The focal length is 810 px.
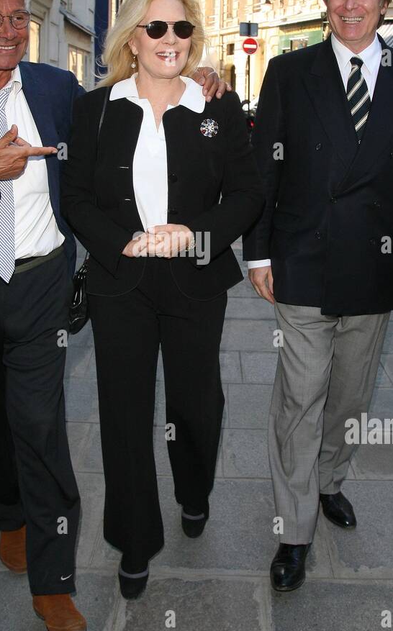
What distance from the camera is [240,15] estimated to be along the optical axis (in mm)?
38127

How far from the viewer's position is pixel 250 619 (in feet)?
9.37

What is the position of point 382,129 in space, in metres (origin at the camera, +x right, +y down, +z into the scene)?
(0.70, -0.70, 3.01)

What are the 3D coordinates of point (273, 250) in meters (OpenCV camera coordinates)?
(0.31, -0.26, 3.23)

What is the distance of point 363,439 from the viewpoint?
4.41m

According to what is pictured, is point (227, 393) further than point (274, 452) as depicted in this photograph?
Yes

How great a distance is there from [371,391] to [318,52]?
1.38 m

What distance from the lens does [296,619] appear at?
2.87 meters

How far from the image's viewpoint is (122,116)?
9.26ft

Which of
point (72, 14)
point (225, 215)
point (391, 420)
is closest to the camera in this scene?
point (225, 215)

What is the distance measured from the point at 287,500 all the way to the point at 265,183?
123cm

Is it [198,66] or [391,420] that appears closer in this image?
[198,66]

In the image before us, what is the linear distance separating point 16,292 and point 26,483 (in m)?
0.66

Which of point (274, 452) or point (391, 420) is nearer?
point (274, 452)

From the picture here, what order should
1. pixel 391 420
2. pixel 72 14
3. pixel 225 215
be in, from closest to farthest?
pixel 225 215 → pixel 391 420 → pixel 72 14

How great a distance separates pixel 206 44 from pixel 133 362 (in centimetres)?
123

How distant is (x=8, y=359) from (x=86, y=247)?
0.47 metres

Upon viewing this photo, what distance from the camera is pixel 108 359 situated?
2882 mm

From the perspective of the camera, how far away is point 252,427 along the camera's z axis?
15.1 feet

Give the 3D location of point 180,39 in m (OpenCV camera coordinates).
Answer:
(-0.06, -0.96, 2.75)

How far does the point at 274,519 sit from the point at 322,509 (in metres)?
0.35

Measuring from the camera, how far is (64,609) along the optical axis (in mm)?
2744

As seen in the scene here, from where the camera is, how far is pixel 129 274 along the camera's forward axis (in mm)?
2803
